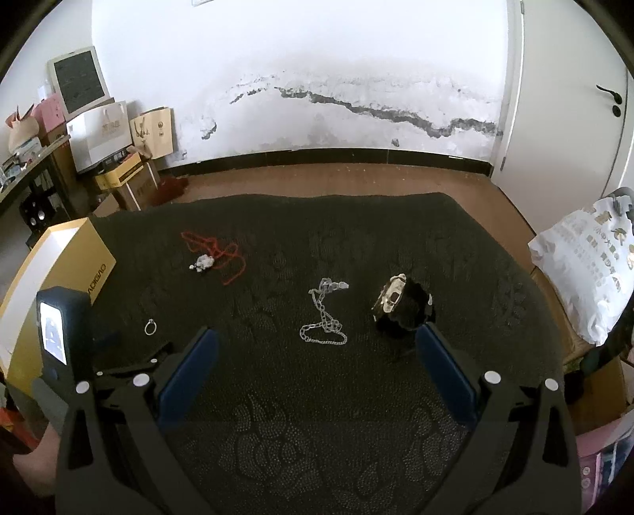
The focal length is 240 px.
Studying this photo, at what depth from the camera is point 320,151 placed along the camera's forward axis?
1.46m

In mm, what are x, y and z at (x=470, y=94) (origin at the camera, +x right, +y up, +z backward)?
(965, 1054, -1043)

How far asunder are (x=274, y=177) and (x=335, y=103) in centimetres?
59.9

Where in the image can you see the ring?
(151, 327)

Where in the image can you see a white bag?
(587,262)

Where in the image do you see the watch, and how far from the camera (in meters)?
[400,307], 0.226 meters

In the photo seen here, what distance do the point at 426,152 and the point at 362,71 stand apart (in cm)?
67.1

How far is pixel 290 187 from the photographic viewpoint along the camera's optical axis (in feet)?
4.37

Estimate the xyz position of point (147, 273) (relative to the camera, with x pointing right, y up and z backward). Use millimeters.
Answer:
(-272, -22, -318)

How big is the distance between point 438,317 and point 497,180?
166.1cm

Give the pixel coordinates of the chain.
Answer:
(323, 317)

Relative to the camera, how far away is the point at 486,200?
1.20m

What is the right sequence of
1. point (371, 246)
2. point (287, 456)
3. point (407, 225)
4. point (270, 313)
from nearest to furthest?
1. point (287, 456)
2. point (270, 313)
3. point (371, 246)
4. point (407, 225)

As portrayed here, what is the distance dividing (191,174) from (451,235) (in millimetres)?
1812

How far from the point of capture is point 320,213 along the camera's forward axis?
1.276ft

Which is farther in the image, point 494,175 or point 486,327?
point 494,175

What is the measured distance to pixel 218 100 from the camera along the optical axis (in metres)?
1.20

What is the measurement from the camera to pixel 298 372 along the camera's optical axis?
21.8cm

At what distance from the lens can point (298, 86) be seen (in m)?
1.16

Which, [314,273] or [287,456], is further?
[314,273]

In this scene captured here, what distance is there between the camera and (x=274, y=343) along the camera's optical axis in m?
0.24
